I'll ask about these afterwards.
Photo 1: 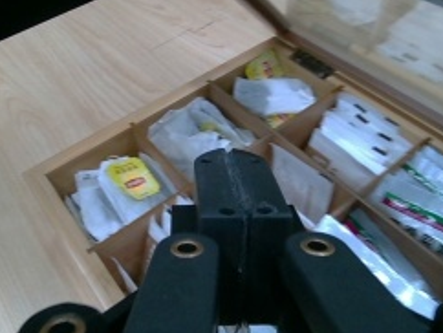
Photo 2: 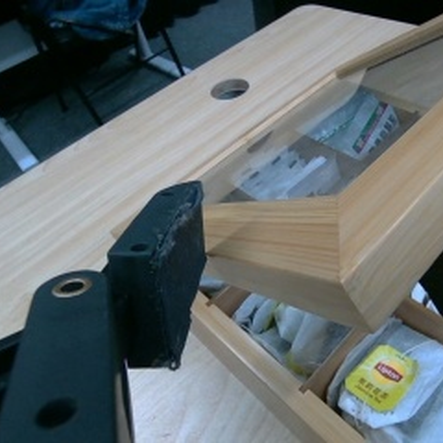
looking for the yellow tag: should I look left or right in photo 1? Left.
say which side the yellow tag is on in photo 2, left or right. Right.
